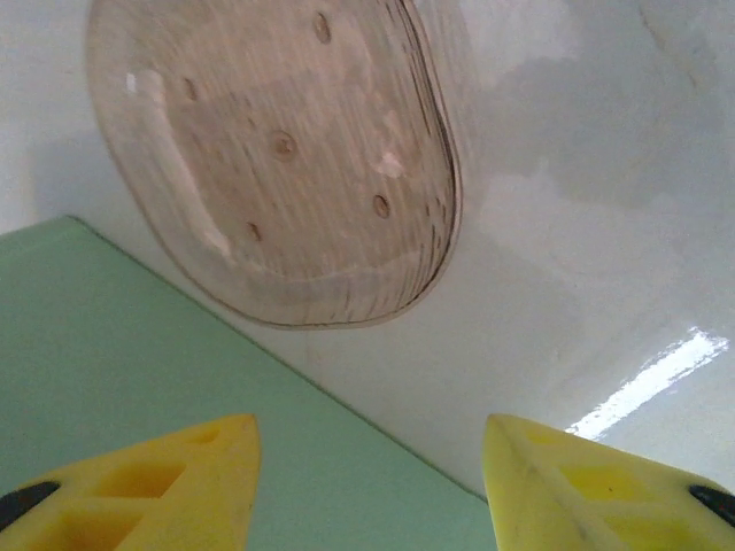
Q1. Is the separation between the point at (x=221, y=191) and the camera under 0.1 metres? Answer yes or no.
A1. No

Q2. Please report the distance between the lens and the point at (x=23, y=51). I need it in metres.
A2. Approximately 0.208 metres

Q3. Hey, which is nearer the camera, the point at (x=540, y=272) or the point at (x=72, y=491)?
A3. The point at (x=72, y=491)

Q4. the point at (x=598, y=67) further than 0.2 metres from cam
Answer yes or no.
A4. No

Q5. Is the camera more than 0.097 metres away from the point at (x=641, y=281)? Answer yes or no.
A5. Yes

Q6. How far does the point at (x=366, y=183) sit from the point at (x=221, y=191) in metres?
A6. Approximately 0.071 metres

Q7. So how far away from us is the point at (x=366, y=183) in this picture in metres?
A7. Approximately 0.165 metres

